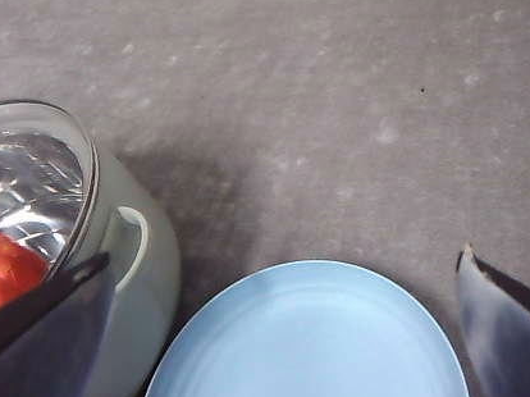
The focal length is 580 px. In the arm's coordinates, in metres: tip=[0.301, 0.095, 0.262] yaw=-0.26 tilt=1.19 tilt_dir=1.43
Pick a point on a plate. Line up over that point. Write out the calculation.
Plate: at (307, 364)
Where the gripper would land: below the picture
Error right in the picture ≈ -0.049 m
Error up in the picture ≈ 0.097 m
Picture right, in the arm's axes = (cos(yaw), sin(yaw)) = (cos(-0.26), sin(-0.26)) = (0.966, -0.257)
Picture up, in the arm's axes = (-sin(yaw), cos(yaw)) = (0.257, 0.966)
Move = error right × picture right + error up × picture up = -0.049 × (0.966, -0.257) + 0.097 × (0.257, 0.966) = (-0.022, 0.106) m
New position = tip + move = (0.301, 0.095) + (-0.022, 0.106) = (0.279, 0.201) m
Distance to move = √((-0.022)² + 0.106²) = 0.108 m
Lined up before moving (within 0.02 m)? 0.108 ≥ 0.02, so no
